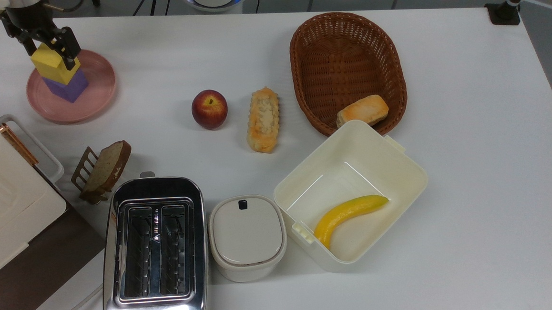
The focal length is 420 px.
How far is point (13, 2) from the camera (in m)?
0.71
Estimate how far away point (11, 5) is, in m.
0.71
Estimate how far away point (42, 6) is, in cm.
75.1
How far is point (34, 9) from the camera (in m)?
0.74
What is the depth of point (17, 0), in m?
0.70
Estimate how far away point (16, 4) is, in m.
0.71
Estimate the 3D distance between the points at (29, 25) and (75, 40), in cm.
8.3
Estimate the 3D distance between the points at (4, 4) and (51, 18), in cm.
8.9
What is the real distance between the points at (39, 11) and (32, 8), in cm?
1.5
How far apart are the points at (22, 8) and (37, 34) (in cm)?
6.7
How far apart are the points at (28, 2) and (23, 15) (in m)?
0.03
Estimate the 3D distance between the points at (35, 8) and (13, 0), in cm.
4.0
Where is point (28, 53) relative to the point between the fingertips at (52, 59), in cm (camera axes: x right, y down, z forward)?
-4.6, -1.1, -0.8
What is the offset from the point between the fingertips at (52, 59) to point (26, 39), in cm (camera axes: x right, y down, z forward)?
-3.9, -3.2, -2.9
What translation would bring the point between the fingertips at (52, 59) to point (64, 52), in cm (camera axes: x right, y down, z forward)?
4.8, 0.1, -5.6
